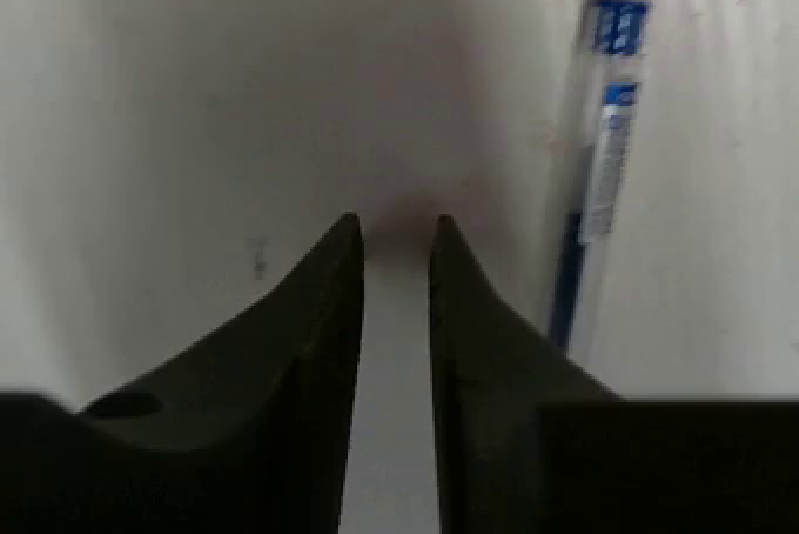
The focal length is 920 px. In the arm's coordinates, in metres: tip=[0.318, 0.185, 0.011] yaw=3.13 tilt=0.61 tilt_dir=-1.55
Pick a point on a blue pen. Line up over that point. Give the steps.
Blue pen: pixel (607, 55)
Spot straight below the gripper: (394, 234)
Error right in the image ≈ 0.033 m
Error up in the image ≈ 0.030 m
Image right, in the arm's axes = (cos(yaw), sin(yaw)) = (cos(3.13), sin(3.13)) = (-1.000, 0.012)
Image up, in the arm's axes = (-sin(yaw), cos(yaw)) = (-0.012, -1.000)
Move = error right · image right + error up · image up = 0.033 · (-1.000, 0.012) + 0.030 · (-0.012, -1.000) = (-0.033, -0.030) m
Goal = tip + move = (0.318, 0.185) + (-0.033, -0.030) = (0.285, 0.155) m
Distance to move = √((-0.033)² + (-0.030)²) = 0.045 m
Lined up to begin with (within 0.02 m)? 0.045 ≥ 0.02, so no
